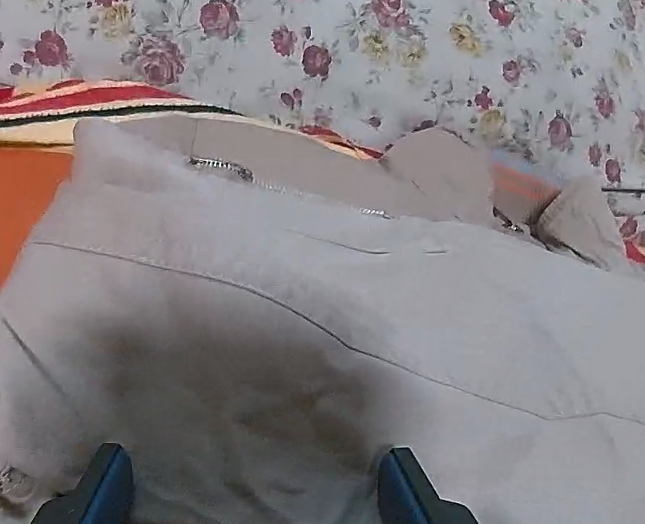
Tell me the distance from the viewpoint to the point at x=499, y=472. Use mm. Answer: The camera is 124 mm from the point at x=499, y=472.
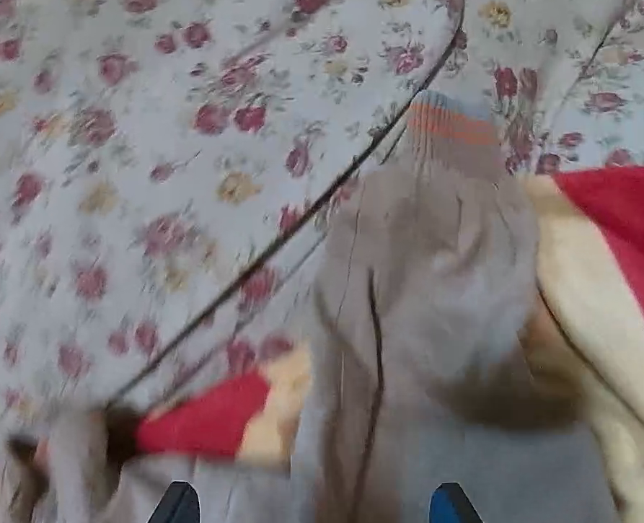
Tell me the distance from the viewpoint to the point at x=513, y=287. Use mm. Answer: The camera is 195 mm from the point at x=513, y=287.
